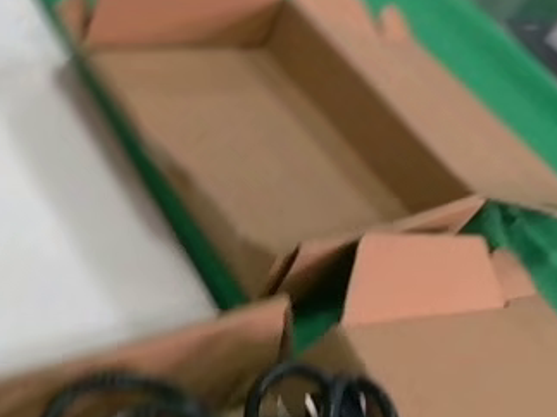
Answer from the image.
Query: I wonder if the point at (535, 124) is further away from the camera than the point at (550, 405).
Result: yes
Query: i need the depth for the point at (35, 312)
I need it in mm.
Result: 328 millimetres
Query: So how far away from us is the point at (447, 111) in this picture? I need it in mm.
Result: 640 millimetres
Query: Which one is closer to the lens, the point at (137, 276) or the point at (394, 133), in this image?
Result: the point at (137, 276)
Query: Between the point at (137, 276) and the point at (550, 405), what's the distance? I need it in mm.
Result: 258 millimetres
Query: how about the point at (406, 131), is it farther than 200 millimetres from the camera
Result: yes
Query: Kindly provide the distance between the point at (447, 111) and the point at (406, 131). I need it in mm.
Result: 162 millimetres
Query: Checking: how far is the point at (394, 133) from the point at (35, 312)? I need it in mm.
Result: 289 millimetres
